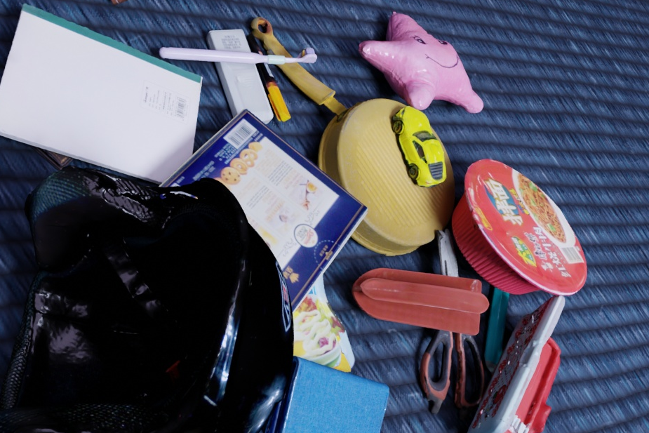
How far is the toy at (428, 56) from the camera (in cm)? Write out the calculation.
Opposite edges: (390, 15), (480, 112)
Real size across the view: about 18.0 cm
Apparent size = sqrt((480 - 390)^2 + (112 - 15)^2) = 132 px
Focal length: about 640 px
Depth = focal length * real size / apparent size = 640 * 18.0 / 132 = 87.3 cm
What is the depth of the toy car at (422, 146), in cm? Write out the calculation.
Opposite edges: (405, 105), (434, 186)
Real size across the view: about 10.6 cm
Apparent size = sqrt((434 - 405)^2 + (186 - 105)^2) = 86 px
Depth = focal length * real size / apparent size = 640 * 10.6 / 86 = 78.9 cm
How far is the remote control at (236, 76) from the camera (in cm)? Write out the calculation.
Opposite edges: (231, 29), (263, 122)
Real size across the view: about 11.9 cm
Apparent size = sqrt((263 - 231)^2 + (122 - 29)^2) = 98 px
Depth = focal length * real size / apparent size = 640 * 11.9 / 98 = 77.7 cm
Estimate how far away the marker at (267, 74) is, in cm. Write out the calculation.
Opposite edges: (249, 36), (285, 122)
Real size across the view: about 11.4 cm
Apparent size = sqrt((285 - 249)^2 + (122 - 36)^2) = 93 px
Depth = focal length * real size / apparent size = 640 * 11.4 / 93 = 78.5 cm
